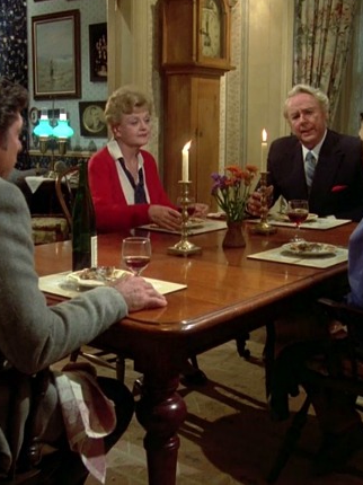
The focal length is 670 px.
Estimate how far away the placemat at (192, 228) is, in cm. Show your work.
Edge pixels: (136, 233), (226, 225)
Actual size: about 36.3 cm
Apparent size = sqrt((226 - 136)^2 + (233 - 225)^2) = 90 px
Distance from the camera = focal length * actual size / apparent size = 670 * 36.3 / 90 = 270.2 cm
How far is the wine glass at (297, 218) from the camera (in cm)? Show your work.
Edge pixels: (298, 199), (298, 242)
Actual size: about 15.1 cm
Apparent size = 242 - 199 = 43 px
Distance from the camera = focal length * actual size / apparent size = 670 * 15.1 / 43 = 235.3 cm
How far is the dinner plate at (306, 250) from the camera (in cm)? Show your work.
Edge pixels: (283, 248), (335, 252)
Actual size: about 16.7 cm
Apparent size = sqrt((335 - 283)^2 + (252 - 248)^2) = 52 px
Distance from the camera = focal length * actual size / apparent size = 670 * 16.7 / 52 = 215.2 cm
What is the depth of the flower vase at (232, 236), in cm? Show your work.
Edge pixels: (234, 220), (234, 248)
Actual size: about 9.6 cm
Apparent size = 248 - 220 = 28 px
Distance from the camera = focal length * actual size / apparent size = 670 * 9.6 / 28 = 229.7 cm
